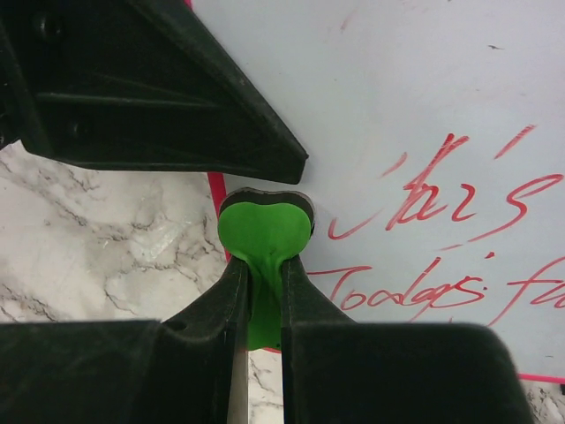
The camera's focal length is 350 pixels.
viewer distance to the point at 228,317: 8.2 centimetres
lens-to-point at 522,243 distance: 14.3 centimetres
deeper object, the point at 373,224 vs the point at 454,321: the point at 454,321
